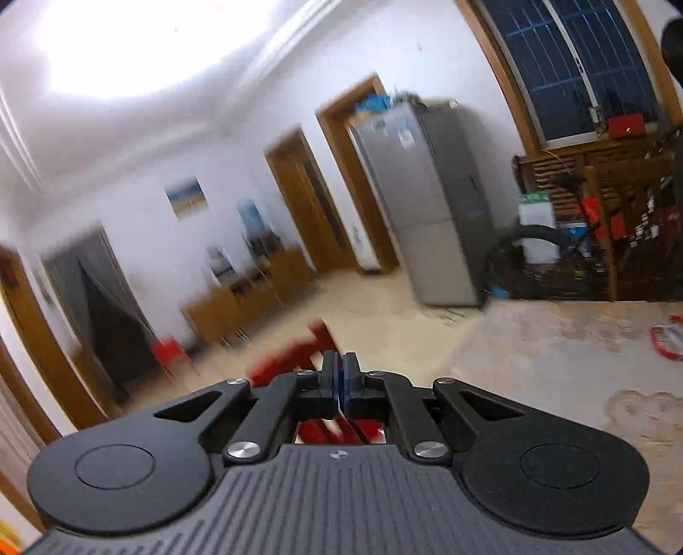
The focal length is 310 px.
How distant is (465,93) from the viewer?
5.962 feet

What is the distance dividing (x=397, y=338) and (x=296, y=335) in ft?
3.484

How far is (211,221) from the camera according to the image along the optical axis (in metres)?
3.592

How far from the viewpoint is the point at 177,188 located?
335.5cm

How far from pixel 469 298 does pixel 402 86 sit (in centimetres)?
164.5

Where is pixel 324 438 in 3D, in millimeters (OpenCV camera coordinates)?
(-46, 483, 875)

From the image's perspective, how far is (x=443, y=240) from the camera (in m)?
1.941

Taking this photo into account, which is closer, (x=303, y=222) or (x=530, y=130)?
(x=530, y=130)

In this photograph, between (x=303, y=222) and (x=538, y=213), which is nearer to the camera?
(x=538, y=213)

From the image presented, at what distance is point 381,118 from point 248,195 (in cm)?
250.0

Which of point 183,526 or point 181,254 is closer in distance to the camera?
point 183,526

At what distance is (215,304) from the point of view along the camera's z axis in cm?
333.5

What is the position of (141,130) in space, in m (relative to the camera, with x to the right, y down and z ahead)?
(-2.055, -1.526, 2.579)

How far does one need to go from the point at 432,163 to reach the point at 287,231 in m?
2.565

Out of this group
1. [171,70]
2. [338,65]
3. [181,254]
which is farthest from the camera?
[181,254]

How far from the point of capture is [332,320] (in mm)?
2834

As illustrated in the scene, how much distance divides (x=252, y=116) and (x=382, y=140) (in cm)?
218.5

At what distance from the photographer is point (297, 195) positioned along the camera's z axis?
3784mm

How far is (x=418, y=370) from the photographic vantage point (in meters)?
1.693

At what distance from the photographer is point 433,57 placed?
70.97 inches

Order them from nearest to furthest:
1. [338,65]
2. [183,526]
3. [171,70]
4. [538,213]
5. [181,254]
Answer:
[183,526] → [538,213] → [171,70] → [338,65] → [181,254]

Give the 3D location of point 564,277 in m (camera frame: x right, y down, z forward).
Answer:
(1.048, -0.002, 1.216)

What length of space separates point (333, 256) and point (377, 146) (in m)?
2.178
